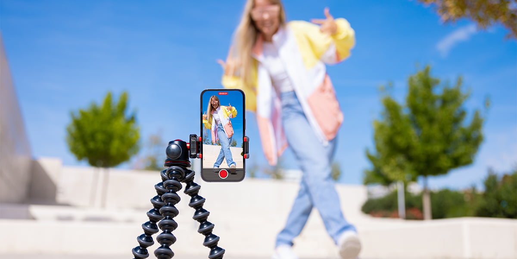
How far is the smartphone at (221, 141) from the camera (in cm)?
151.6
